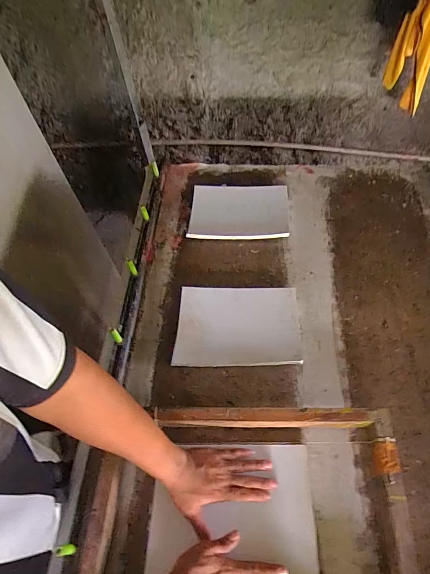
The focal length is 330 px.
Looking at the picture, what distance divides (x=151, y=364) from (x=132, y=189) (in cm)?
122.1

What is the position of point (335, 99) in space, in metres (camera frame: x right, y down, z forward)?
(0.524, -0.761, 1.531)

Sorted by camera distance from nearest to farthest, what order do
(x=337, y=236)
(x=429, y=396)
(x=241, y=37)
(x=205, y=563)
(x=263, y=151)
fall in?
(x=205, y=563) → (x=429, y=396) → (x=337, y=236) → (x=241, y=37) → (x=263, y=151)

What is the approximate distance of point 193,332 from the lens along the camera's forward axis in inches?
28.61

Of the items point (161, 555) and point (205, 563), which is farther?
point (161, 555)

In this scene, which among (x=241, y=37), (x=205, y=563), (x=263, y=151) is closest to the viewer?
(x=205, y=563)

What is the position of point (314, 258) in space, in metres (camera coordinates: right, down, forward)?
(0.254, -0.059, 0.827)

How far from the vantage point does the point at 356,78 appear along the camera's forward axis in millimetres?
1459

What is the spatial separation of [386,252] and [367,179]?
275 mm

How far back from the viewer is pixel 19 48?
152.3 centimetres

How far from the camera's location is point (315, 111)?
1.57m

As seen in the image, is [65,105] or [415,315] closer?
[415,315]

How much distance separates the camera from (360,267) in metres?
0.80

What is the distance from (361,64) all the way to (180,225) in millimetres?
1064

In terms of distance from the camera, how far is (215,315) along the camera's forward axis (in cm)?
74.6

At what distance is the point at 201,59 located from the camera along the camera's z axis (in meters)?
1.44

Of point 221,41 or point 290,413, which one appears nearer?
point 290,413

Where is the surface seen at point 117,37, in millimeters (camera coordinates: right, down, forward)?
(-340, -875, 1453)

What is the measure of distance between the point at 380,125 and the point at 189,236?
1196 millimetres

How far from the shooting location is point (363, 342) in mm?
670

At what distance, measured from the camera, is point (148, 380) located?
0.67 meters

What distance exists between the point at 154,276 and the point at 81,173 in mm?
1145

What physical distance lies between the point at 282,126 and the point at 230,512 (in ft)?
5.25
